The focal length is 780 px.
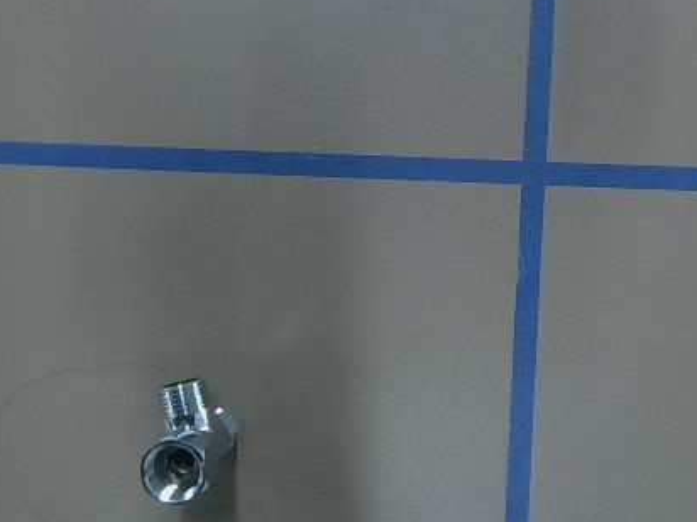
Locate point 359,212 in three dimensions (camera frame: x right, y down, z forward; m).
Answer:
(0.005, -0.021, 0.335)

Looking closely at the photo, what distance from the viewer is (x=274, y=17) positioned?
13.13 inches

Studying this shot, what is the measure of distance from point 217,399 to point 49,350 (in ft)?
0.252

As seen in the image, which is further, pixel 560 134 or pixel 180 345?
pixel 180 345

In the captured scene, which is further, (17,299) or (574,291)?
(17,299)

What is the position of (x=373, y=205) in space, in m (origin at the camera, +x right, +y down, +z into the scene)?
(0.011, -0.024, 0.334)

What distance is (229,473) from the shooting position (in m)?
0.347

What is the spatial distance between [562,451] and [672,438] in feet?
0.154

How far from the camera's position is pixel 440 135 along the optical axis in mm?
330

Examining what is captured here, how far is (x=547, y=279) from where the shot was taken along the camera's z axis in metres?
0.329

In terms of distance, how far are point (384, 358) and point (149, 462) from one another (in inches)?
4.10

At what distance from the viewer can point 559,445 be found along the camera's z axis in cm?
33.2

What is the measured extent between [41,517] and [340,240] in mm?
181

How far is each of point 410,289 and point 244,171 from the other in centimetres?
8.8

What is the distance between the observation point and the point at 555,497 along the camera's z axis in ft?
1.095

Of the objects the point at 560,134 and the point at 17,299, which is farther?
the point at 17,299

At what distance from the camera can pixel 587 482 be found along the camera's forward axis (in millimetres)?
332

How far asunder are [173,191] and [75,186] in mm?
43

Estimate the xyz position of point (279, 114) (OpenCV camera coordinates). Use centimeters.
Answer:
(-2.9, -6.3, 33.6)

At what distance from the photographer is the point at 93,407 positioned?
1.152ft

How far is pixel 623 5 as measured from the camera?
0.319m
